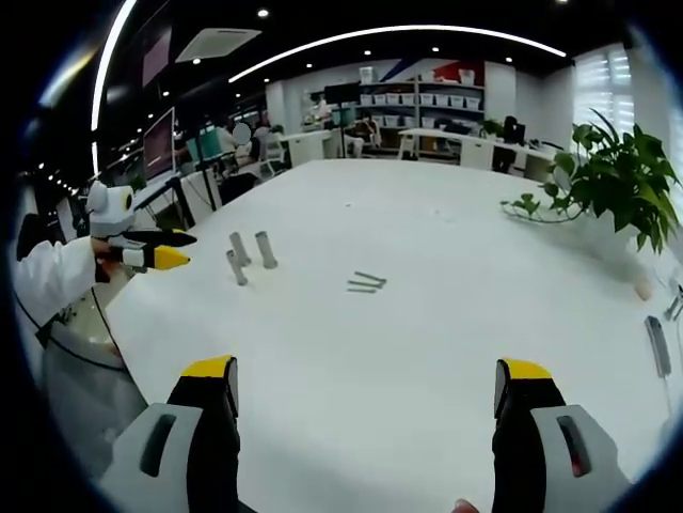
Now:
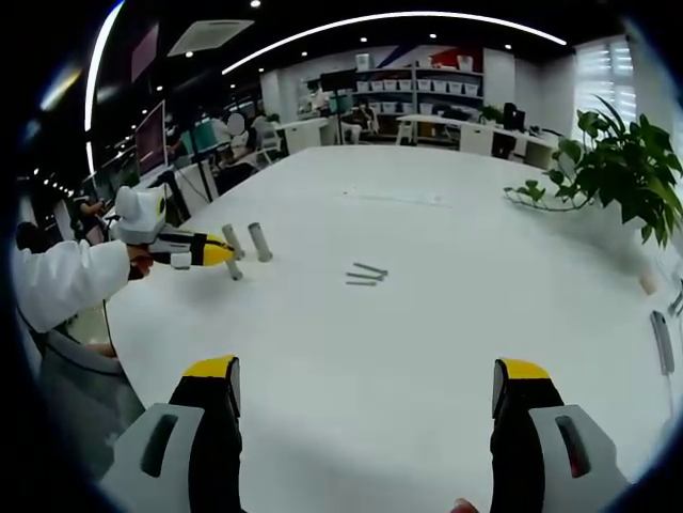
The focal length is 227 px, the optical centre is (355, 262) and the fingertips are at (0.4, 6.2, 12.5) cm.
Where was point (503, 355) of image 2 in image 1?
[504, 356]
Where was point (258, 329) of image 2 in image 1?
[262, 331]
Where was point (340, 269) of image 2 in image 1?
[342, 277]
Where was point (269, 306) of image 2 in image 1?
[273, 310]
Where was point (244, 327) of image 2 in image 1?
[248, 330]
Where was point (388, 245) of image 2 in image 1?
[388, 255]
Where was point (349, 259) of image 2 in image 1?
[350, 267]
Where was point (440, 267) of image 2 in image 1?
[437, 276]
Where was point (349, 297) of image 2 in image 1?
[350, 304]
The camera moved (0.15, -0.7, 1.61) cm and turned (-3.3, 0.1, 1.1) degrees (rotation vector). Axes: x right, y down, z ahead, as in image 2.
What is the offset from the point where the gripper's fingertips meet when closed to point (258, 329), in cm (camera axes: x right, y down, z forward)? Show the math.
In image 1: (262, 331)
Lens distortion: small
Without the rotation = (262, 331) rotated by (3.3, -0.1, -1.1) degrees = (264, 319)
Disparity in y = 319 - 329 = -10 px
Pixels from centre = 319 - 262 = 57 px
Depth = (focal length · move down - pixels from centre · move ahead) / disparity = (227 · (-0.7) - 57 · 1.61) / (-10) = (-158.9 - 91.77) / (-10) = -250.67 / (-10) = 25.1 cm
Right of the camera ≈ -11.7 cm
Down from the camera ≈ 8.2 cm
Offset = (right, down, depth) - fingertips = (-11.7, 8.2, 25.1) - (0.4, 6.2, 12.5) = (-12.1, 2.0, 12.6) cm
Between the fingers? no
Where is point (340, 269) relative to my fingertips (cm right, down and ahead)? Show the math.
In image 1: (342, 277)
Lens distortion: small
Without the rotation = (342, 277) rotated by (3.3, -0.1, -1.1) degrees = (342, 264)
Disparity in y = 264 - 269 = -5 px, too small to triangulate
Depth by eye ≈ 32.5 cm
Right of the camera ≈ -2.0 cm
Down from the camera ≈ 1.1 cm
Offset = (right, down, depth) - fingertips = (-2.0, 1.1, 32.5) - (0.4, 6.2, 12.5) = (-2.4, -5.1, 20.0) cm
Between the fingers? no
